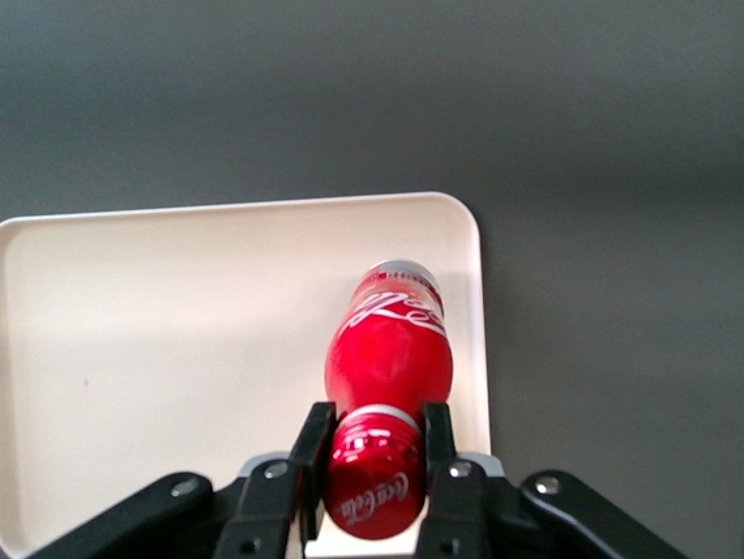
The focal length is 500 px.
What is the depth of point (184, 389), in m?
0.382
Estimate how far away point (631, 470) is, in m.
0.376
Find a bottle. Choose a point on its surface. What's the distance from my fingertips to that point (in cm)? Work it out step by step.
Where the fingertips would meet: at (374, 430), depth ≈ 15.5 cm
Bottle: at (389, 355), depth ≈ 16.2 cm
Ahead = object depth - fingertip depth = 16.2 - 15.5 = 0.7 cm
Right of the fingertips ≈ 0.5 cm
Down from the fingertips ≈ -2.2 cm
Total distance = √(ahead² + right² + down²) = √(0.7² + 0.5² + (-2.2)²) = 2.4 cm
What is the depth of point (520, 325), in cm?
37.7
